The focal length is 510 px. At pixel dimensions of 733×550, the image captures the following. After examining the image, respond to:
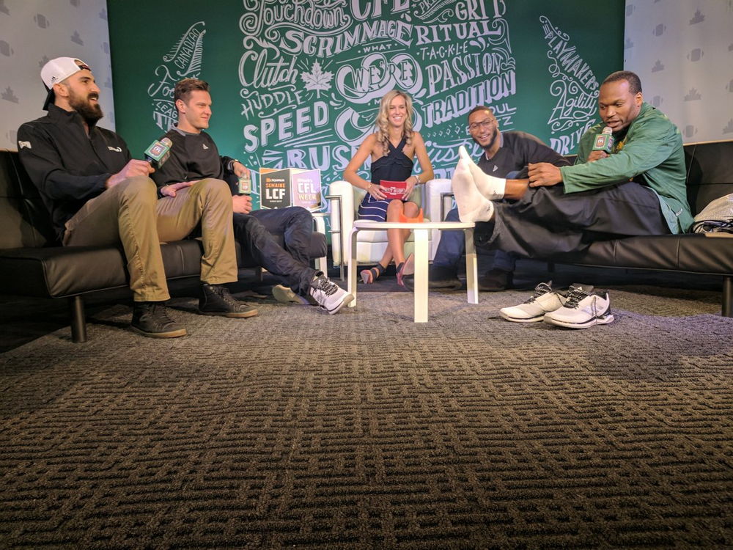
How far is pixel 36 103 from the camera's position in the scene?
11.2 ft

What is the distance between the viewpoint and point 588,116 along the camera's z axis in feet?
14.2

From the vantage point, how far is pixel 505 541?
2.02 feet

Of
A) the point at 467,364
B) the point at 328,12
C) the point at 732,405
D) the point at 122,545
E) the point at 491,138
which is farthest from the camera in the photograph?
the point at 328,12

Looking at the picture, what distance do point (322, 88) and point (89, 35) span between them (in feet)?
6.05

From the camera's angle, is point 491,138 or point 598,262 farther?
point 491,138

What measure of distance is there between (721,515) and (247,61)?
4.48m

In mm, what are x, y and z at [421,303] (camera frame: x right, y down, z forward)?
(212, 111, 1954)

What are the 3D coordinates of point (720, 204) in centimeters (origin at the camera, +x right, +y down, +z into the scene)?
(152, -30, 219)

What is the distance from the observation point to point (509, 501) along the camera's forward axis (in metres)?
0.70

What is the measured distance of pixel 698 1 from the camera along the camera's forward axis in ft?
11.8

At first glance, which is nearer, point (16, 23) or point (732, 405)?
point (732, 405)

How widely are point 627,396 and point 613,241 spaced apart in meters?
1.39

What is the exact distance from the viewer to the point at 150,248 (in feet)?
5.94

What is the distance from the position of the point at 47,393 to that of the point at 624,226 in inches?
86.7

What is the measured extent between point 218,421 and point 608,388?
2.78 ft

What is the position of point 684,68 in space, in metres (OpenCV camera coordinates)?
(2.34, -1.52, 3.77)

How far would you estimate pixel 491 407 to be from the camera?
105cm

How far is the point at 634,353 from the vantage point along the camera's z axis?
4.66 feet

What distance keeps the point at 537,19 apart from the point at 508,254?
261 centimetres

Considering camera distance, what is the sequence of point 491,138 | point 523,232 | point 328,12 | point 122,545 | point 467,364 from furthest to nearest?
point 328,12, point 491,138, point 523,232, point 467,364, point 122,545

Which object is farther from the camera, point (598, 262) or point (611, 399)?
point (598, 262)

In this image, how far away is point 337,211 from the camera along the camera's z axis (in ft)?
10.5
